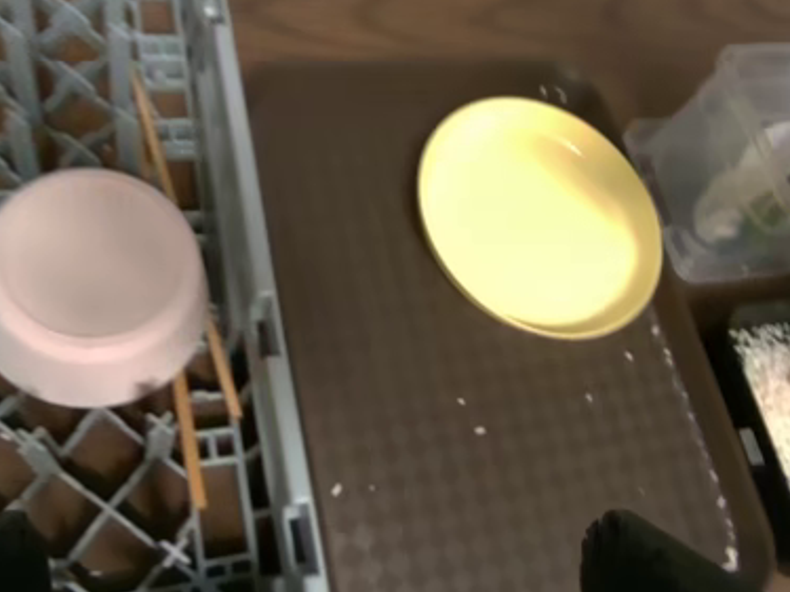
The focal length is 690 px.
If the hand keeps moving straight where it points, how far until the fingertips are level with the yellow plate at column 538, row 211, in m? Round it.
0.40 m

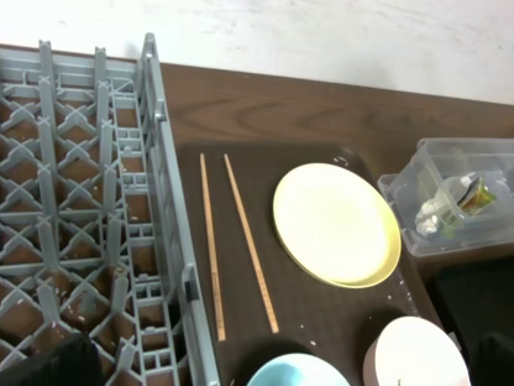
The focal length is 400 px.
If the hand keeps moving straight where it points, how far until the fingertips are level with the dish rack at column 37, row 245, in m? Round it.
0.25 m

